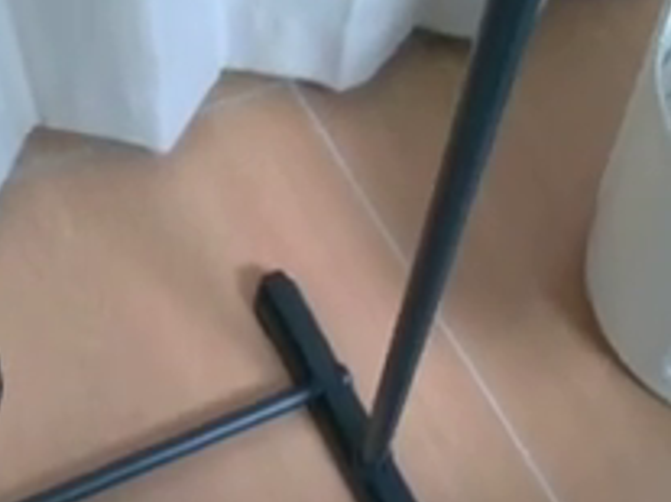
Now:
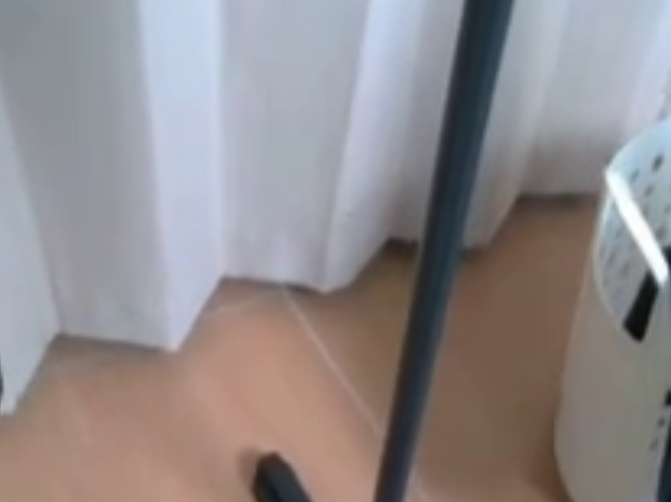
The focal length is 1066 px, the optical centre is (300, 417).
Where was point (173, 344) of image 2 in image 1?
[165, 145]
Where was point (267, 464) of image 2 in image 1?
[270, 281]
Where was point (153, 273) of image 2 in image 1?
[143, 66]
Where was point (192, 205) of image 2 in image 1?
out of view
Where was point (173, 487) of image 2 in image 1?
[168, 306]
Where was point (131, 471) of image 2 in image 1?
[122, 287]
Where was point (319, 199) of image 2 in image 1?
out of view
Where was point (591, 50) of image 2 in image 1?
out of view
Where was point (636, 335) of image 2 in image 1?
out of view
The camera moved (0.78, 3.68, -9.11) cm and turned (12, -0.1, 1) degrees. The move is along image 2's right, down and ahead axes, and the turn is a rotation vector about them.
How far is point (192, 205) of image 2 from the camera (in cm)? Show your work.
Match in image 1: out of view, so can't triangulate
Depth ≈ 106.0 cm
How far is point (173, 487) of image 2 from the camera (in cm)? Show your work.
Match in image 1: (168, 306)
Lens distortion: small
Without the rotation = (168, 306) rotated by (-12, 0.1, -1) degrees = (170, 532)
Shift in y = 532 - 487 = 45 px
Pixels from centre = 532 - 417 = 115 px
Depth = (focal length × move down - pixels from centre × move ahead) / shift = (1066 × 3.68 - 115 × (-9.11)) / 45 = (3922.88 - (-1047.65)) / 45 = 4970.53 / 45 = 110.5 cm
